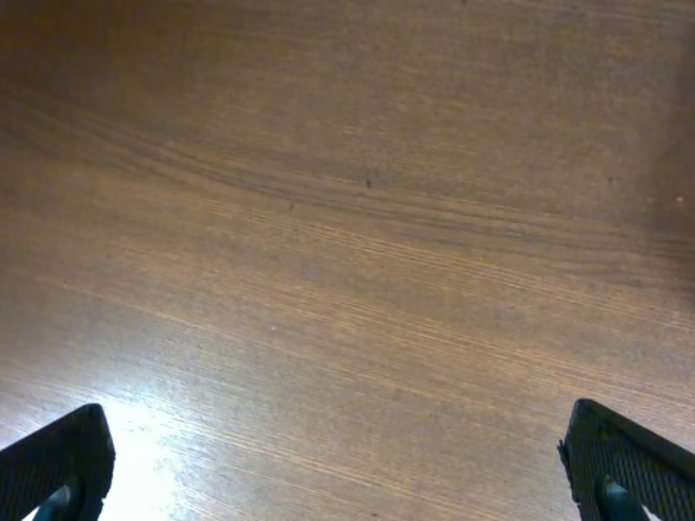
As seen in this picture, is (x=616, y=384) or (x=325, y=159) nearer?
(x=616, y=384)

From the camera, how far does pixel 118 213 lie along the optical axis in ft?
1.223

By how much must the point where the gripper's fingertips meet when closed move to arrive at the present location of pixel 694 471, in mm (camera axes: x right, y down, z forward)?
(50, -5, -30)

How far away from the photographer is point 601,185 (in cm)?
30.2

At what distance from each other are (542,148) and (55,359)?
0.402 metres

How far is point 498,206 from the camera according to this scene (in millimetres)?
314

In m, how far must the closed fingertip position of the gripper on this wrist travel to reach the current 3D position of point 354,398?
0.238

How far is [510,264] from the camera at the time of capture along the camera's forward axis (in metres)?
0.310

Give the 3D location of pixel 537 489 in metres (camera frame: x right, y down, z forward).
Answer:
(0.121, 0.146, 0.297)

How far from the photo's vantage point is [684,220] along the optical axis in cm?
29.0

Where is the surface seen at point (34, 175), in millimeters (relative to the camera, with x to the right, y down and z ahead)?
(-265, -72, 392)

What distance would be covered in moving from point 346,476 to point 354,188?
20.0 cm

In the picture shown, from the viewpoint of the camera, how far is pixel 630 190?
29.8cm

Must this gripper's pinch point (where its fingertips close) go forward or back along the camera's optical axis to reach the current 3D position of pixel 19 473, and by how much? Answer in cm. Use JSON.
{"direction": "back", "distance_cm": 2.7}

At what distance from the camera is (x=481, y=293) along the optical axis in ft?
1.024

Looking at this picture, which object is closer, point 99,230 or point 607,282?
point 607,282

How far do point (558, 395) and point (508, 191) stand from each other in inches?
5.32

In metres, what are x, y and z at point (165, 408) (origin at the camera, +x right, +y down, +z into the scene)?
(-0.138, 0.113, 0.354)

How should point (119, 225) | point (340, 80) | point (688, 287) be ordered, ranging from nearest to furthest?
point (688, 287) → point (340, 80) → point (119, 225)

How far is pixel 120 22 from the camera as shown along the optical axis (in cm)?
38.5

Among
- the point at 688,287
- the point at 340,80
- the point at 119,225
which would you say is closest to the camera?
the point at 688,287

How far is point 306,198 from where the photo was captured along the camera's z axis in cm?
34.1

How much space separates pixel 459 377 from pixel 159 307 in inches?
8.96

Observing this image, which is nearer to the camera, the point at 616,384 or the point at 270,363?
the point at 616,384

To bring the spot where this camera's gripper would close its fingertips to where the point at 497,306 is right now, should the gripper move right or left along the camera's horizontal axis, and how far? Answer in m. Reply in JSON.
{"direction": "right", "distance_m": 0.100}

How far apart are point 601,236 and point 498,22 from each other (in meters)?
0.161
